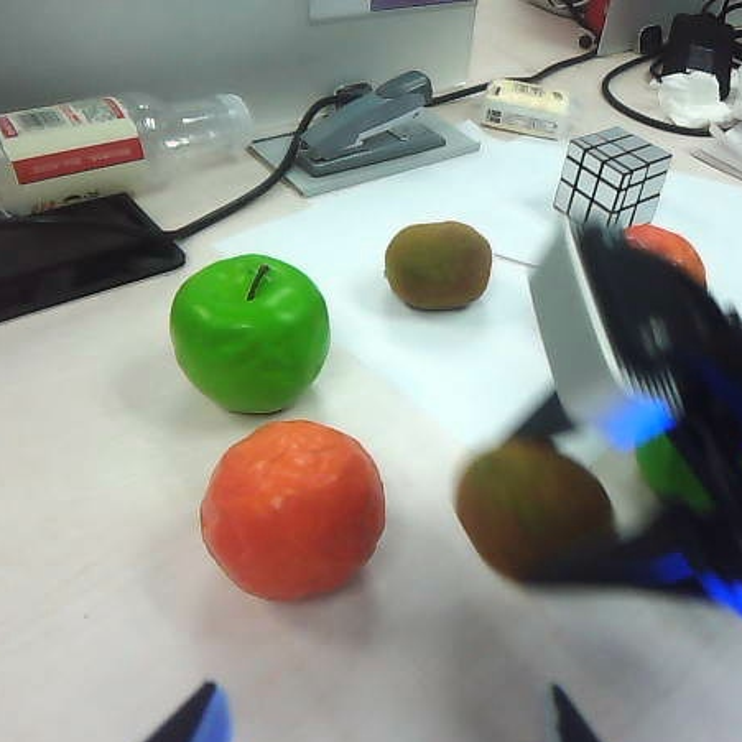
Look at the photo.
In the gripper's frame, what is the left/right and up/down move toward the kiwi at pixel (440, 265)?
left by 0.3 cm / down by 7.4 cm
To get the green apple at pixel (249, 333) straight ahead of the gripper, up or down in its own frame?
down
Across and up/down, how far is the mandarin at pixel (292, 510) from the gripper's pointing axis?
left by 5.5 cm / down by 9.9 cm
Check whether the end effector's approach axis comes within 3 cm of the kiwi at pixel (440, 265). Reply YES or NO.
NO
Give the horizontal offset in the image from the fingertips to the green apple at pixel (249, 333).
left by 9.3 cm
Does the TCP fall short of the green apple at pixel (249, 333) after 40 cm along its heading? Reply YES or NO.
NO
